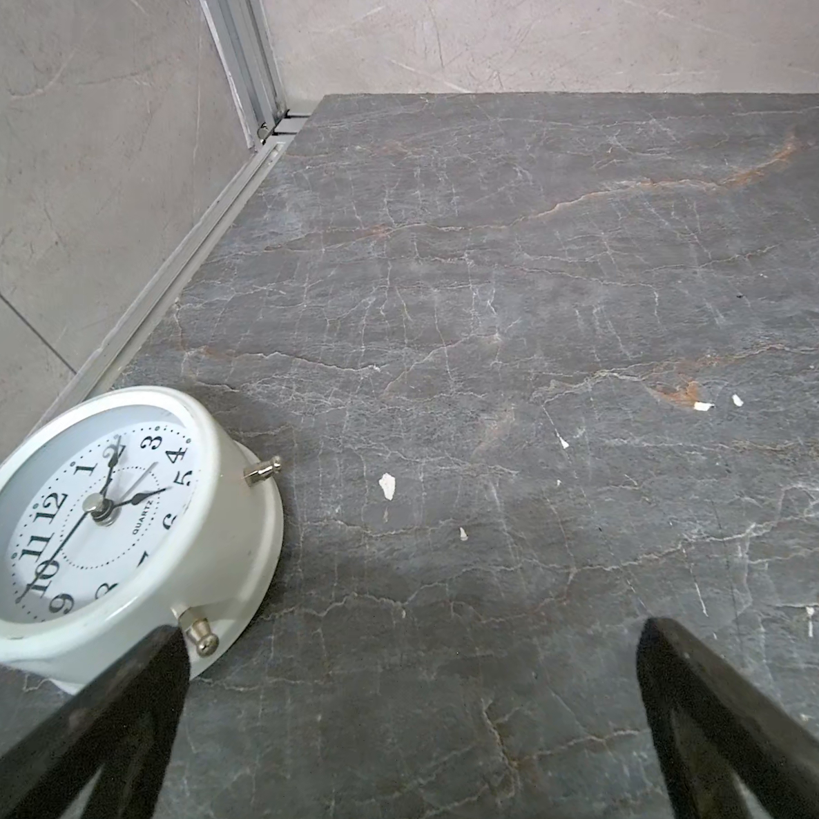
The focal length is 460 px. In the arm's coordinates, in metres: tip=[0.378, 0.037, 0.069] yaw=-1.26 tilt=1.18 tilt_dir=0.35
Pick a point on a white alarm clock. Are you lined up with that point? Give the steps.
White alarm clock: at (101, 523)
Where the gripper would land if lowered vertically: (429, 711)
Error right in the image: about -0.096 m
Error up in the image: about 0.042 m
Image right, in the arm's axes = (cos(yaw), sin(yaw)) = (cos(-1.26), sin(-1.26)) = (0.306, -0.952)
Image up, in the arm's axes = (-sin(yaw), cos(yaw)) = (0.952, 0.306)
Move = error right * image right + error up * image up = -0.096 * (0.306, -0.952) + 0.042 * (0.952, 0.306) = (0.011, 0.104) m
Goal = tip + move = (0.378, 0.037) + (0.011, 0.104) = (0.389, 0.141) m
Distance to move = sqrt(0.011^2 + 0.104^2) = 0.105 m
Lined up (within 0.02 m)? 0.105 >= 0.02, so no
